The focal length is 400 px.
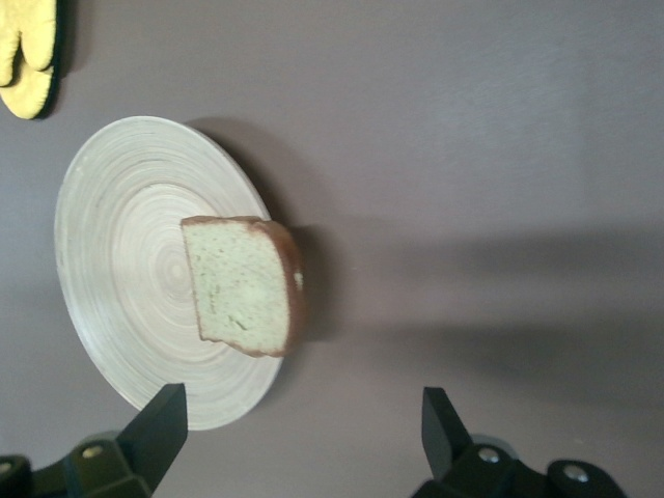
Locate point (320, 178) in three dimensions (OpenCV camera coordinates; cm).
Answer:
(-1.2, -5.9, 33.0)

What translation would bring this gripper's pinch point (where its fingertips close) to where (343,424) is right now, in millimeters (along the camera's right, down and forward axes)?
(19, 97, 197)

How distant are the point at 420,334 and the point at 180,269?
0.811ft

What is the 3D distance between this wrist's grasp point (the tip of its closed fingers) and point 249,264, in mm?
157

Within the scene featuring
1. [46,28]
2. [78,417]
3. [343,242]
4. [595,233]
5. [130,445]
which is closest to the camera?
[130,445]

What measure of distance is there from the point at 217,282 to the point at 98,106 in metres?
0.260

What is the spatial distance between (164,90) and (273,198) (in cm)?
16.1

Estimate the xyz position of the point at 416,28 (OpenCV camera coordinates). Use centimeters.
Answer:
(5.7, -15.4, 27.6)

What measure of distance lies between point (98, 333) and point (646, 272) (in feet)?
1.666

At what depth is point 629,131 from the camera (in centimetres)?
23.4

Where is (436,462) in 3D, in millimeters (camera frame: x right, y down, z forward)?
(33, 68, 129)

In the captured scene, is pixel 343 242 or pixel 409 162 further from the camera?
pixel 343 242

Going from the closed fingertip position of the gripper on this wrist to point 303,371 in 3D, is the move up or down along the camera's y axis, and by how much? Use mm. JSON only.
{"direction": "down", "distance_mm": 52}

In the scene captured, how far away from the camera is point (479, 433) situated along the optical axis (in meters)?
0.305

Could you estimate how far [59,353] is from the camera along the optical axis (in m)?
0.554

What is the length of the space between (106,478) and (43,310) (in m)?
0.579

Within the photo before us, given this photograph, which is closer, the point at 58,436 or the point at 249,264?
the point at 249,264

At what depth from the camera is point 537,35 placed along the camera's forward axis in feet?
0.807

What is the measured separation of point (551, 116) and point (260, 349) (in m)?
0.260

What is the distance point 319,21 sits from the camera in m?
0.307

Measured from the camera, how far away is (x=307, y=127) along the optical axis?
0.327 metres

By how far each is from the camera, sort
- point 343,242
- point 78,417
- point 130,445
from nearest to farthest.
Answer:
1. point 130,445
2. point 343,242
3. point 78,417

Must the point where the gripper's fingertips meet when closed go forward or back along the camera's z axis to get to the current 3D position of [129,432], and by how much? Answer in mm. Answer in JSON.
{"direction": "back", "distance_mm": 48}

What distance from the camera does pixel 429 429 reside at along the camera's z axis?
138 mm

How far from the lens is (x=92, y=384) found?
20.83 inches

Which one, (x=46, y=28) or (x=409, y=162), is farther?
(x=46, y=28)

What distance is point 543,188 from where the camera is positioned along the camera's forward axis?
0.849 ft
